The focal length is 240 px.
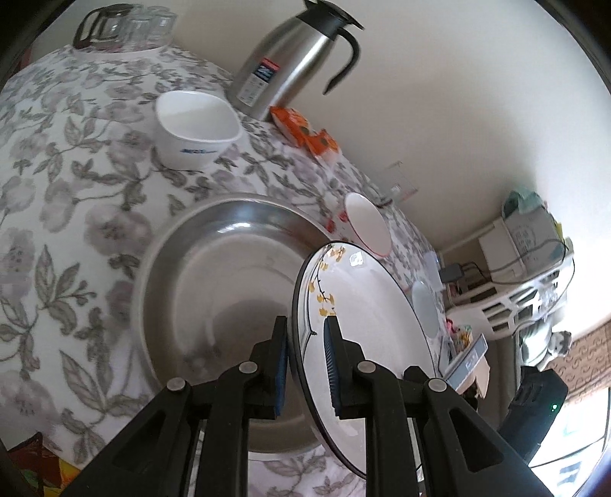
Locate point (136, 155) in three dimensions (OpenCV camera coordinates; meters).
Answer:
(-0.201, -0.129, 0.205)

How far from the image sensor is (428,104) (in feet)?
1.378

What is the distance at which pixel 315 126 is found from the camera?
0.530 m

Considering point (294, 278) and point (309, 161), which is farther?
point (309, 161)

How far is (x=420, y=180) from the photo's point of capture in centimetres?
59.2

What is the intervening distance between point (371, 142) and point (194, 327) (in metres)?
0.585

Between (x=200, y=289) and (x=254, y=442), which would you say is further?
(x=200, y=289)

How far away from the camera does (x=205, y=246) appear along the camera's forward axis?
0.639 ft

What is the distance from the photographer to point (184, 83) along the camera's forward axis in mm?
299

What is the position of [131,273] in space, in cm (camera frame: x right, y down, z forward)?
(-15.6, 1.0, 17.0)

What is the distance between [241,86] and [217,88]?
7.4 centimetres

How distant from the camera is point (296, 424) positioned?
0.542ft

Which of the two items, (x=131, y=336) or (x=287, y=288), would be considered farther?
(x=287, y=288)

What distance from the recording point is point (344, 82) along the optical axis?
42.6cm

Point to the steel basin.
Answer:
[214,275]

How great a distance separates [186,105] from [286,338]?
12.26 inches

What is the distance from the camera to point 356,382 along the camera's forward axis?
0.251ft

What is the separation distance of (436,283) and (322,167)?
17.28 inches
